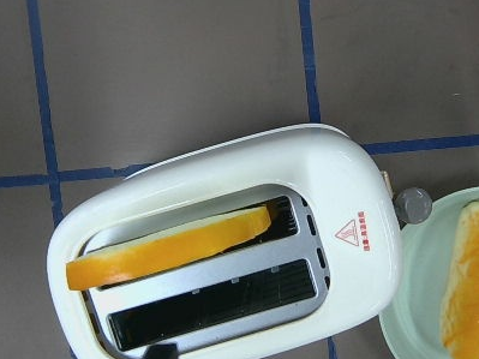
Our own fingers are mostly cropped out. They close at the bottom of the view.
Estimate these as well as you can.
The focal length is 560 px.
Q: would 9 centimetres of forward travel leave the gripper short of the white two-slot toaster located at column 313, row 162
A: yes
